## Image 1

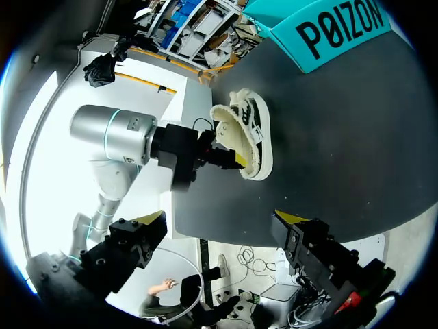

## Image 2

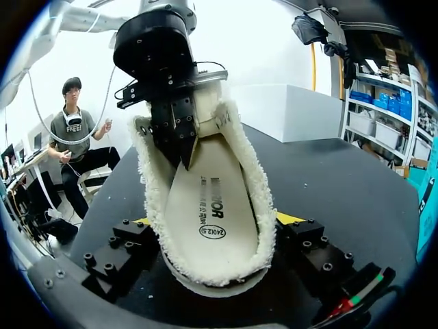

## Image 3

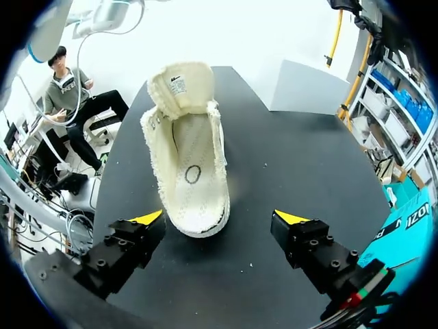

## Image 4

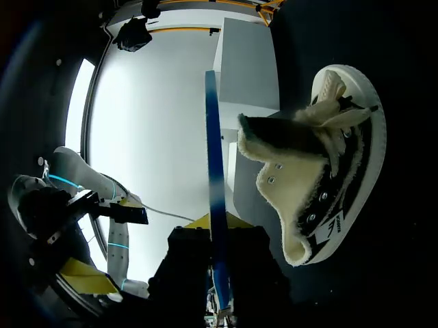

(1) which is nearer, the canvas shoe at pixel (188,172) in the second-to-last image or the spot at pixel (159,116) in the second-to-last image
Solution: The spot at pixel (159,116) in the second-to-last image.
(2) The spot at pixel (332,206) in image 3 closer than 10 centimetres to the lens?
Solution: No.
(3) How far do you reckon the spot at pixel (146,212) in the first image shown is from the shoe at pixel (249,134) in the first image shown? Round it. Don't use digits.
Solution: One hundred fifty-one centimetres.
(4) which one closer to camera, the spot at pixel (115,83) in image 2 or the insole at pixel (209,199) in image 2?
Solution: The insole at pixel (209,199) in image 2.
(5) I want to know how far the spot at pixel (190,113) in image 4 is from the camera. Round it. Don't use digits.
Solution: One hundred forty-six centimetres.
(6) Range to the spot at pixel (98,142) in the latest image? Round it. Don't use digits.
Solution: One hundred thirty-six centimetres.
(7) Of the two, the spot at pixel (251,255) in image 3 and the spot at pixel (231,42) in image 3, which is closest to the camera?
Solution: The spot at pixel (251,255) in image 3.
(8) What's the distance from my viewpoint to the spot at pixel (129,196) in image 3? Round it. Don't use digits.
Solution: Nineteen centimetres.
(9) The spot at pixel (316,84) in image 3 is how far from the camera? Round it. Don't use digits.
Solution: Twenty-seven centimetres.
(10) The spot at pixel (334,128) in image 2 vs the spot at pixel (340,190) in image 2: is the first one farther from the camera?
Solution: Yes.
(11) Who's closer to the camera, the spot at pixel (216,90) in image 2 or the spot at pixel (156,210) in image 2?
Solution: The spot at pixel (156,210) in image 2.
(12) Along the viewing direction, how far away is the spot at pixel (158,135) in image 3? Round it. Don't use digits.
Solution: Sixteen centimetres.
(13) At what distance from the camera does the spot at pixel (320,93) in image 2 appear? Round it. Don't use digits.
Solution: Twenty-nine centimetres.
